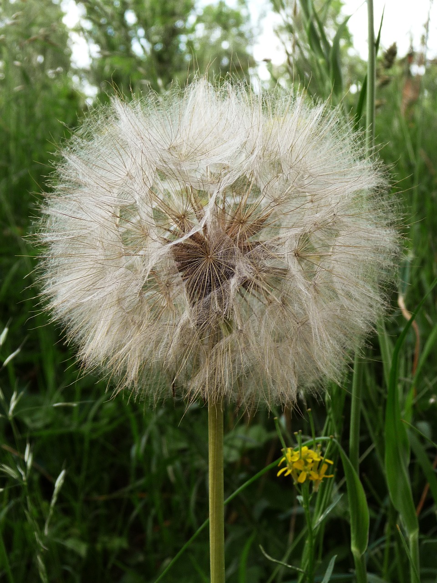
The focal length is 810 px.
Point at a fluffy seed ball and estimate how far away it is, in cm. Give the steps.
Position in the image: (216, 243)
Edges: (39, 235), (394, 252)
Size in the image = sqrt((394 - 39)^2 + (252 - 235)^2) = 355 px
True size ≈ 11.0 cm
Distance = focal length * true size / size in the image = 810 * 11.0 / 355 = 25.1 cm
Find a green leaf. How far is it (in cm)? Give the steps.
Position in the image: (355, 508)
Edges: (335, 440), (362, 554)
Size in the image = sqrt((362 - 335)^2 + (554 - 440)^2) = 117 px
True size ≈ 3.7 cm
Distance = focal length * true size / size in the image = 810 * 3.7 / 117 = 25.6 cm
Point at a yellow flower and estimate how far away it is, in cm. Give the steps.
Position in the image: (305, 465)
Edges: (281, 459), (333, 474)
Size in the image = sqrt((333 - 281)^2 + (474 - 459)^2) = 54 px
True size ≈ 1.7 cm
Distance = focal length * true size / size in the image = 810 * 1.7 / 54 = 25.5 cm
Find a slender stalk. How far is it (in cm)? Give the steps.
Position in the image: (357, 363)
Edges: (357, 579), (369, 0)
Size in the image = sqrt((369 - 357)^2 + (579 - 0)^2) = 579 px
True size ≈ 18.4 cm
Distance = focal length * true size / size in the image = 810 * 18.4 / 579 = 25.7 cm
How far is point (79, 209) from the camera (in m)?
0.266
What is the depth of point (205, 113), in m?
0.261
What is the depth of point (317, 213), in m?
0.250
